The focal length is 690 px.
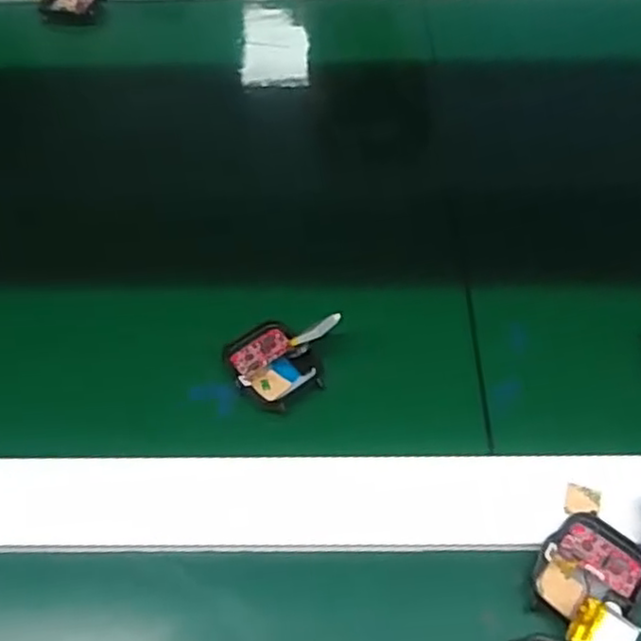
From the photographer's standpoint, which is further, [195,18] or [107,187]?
[107,187]

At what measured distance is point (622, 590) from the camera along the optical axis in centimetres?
26.4

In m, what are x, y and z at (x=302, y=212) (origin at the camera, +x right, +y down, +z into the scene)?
(-0.030, -0.173, 1.098)

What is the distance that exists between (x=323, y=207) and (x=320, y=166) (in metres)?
0.065

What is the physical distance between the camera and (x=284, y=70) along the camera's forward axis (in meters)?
0.984

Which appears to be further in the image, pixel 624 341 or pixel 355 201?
pixel 355 201

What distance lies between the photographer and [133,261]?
0.998 meters

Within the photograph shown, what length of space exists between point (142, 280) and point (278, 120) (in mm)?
316

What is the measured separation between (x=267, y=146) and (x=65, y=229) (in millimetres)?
322

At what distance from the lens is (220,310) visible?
1053 mm

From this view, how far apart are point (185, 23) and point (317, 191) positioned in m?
0.481

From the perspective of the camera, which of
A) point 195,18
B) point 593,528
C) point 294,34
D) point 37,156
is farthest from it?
point 294,34

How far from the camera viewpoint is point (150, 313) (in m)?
1.008

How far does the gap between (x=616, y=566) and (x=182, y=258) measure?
0.861m

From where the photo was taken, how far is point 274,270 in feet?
3.607

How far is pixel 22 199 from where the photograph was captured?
2.952ft

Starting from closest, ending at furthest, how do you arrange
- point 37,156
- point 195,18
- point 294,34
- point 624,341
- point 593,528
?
point 593,528 < point 624,341 < point 195,18 < point 37,156 < point 294,34

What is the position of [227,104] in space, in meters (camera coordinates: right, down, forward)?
(-0.139, -0.323, 1.025)

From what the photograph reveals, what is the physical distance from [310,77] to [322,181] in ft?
0.524

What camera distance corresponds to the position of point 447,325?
355 millimetres

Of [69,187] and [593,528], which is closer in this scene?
[593,528]

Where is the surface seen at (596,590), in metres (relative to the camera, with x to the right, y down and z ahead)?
(0.106, 0.104, 0.263)

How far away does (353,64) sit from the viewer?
3.363ft
